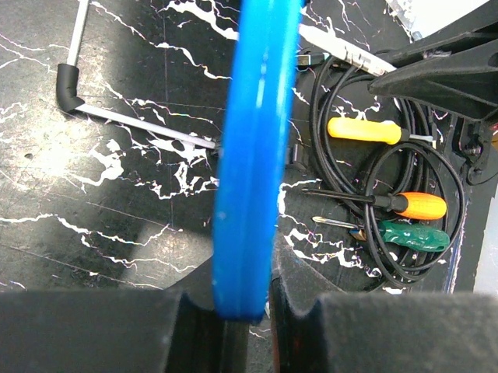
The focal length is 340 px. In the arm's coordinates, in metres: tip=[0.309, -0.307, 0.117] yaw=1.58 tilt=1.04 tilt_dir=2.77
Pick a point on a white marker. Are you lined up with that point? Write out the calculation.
White marker: at (337, 47)
Where the gripper would land, going straight down: (185, 221)
Error right in the image ≈ 0.065 m
Error up in the image ≈ 0.106 m
Image right, in the arm's axes = (cos(yaw), sin(yaw)) = (cos(1.58), sin(1.58)) = (-0.009, 1.000)
Image up, in the arm's axes = (-sin(yaw), cos(yaw)) = (-1.000, -0.009)
Move = error right × image right + error up × image up = 0.065 × (-0.009, 1.000) + 0.106 × (-1.000, -0.009) = (-0.107, 0.064) m
New position = tip + move = (0.309, -0.307) + (-0.107, 0.064) = (0.202, -0.243) m
Length of the move = √((-0.107)² + 0.064²) = 0.125 m
Lined up (within 0.02 m)? 0.125 ≥ 0.02, so no
